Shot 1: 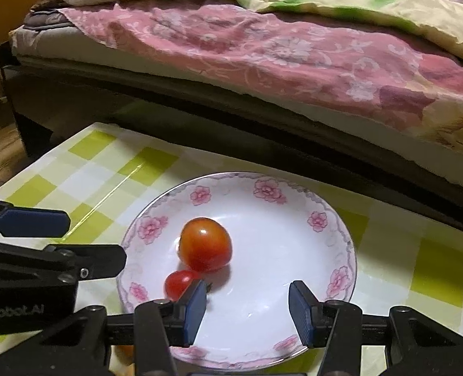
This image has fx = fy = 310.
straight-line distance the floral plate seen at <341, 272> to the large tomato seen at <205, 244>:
4.1 inches.
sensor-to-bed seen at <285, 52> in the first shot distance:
10.0 inches.
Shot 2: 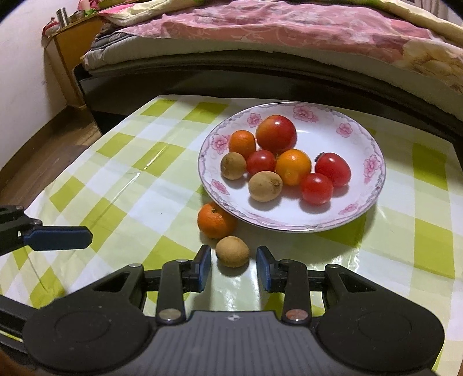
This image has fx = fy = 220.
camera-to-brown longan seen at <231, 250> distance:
6.1 inches.
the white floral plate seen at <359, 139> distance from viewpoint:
7.8 inches.
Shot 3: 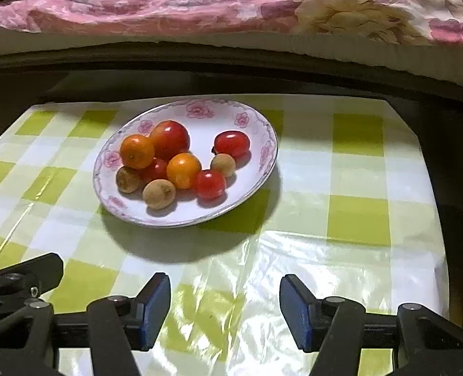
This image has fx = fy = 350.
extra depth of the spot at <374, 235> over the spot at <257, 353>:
2.1 inches.
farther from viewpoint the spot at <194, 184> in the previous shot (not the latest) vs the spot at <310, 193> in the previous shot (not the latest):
The spot at <194, 184> in the previous shot (not the latest).
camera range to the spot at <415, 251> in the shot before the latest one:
5.4 inches.
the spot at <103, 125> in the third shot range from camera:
17.4 inches.
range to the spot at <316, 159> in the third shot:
13.9 inches.
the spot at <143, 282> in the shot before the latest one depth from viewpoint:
3.3 inches.
